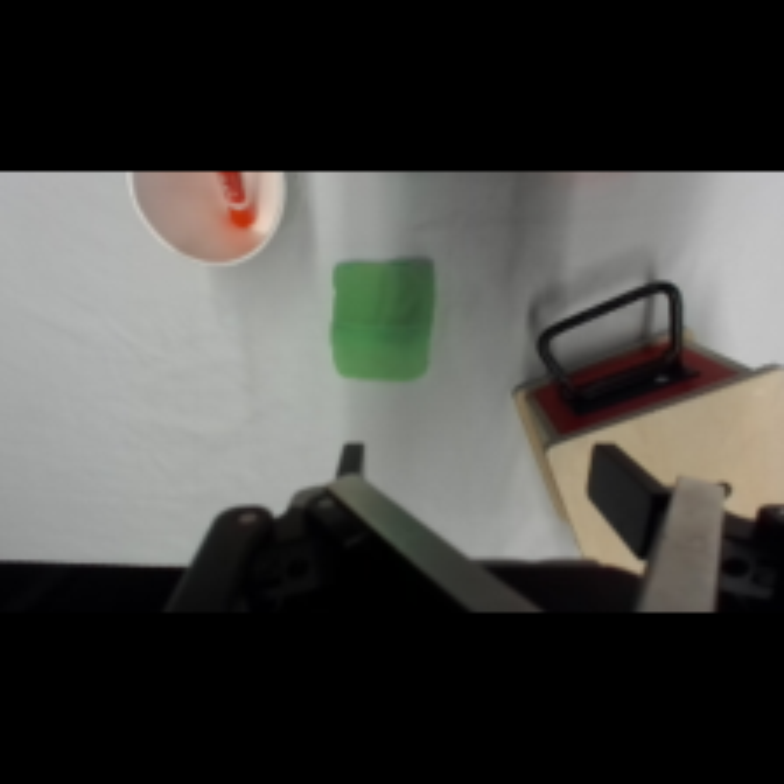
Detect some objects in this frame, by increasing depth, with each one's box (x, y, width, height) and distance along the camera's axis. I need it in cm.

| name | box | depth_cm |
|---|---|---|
| wooden box | [514, 336, 270, 238] | 27.4 |
| white bowl | [130, 172, 157, 94] | 28.1 |
| red marker | [217, 172, 39, 56] | 30.5 |
| green cloth | [332, 259, 102, 123] | 32.2 |

